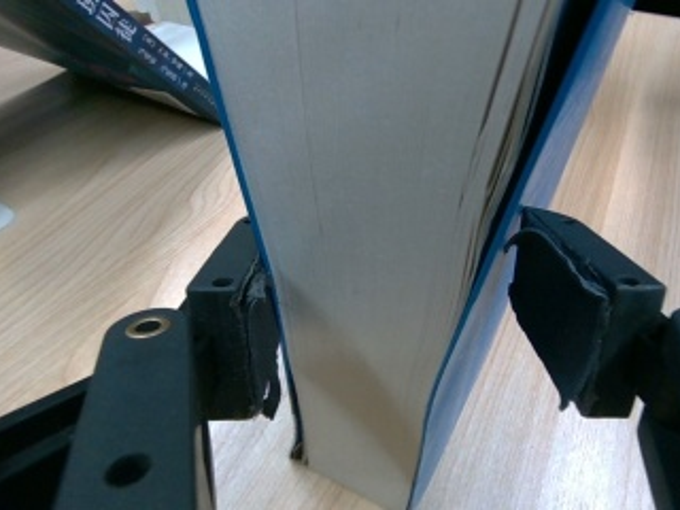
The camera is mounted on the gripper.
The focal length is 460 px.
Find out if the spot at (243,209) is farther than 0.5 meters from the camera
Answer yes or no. no
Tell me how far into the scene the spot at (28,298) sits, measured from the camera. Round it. approx. 21 centimeters
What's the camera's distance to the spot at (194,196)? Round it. approx. 25 centimeters
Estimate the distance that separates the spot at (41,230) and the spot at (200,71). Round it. approx. 18 centimeters
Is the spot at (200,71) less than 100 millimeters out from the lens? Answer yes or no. no
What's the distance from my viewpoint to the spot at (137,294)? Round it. approx. 21 centimeters
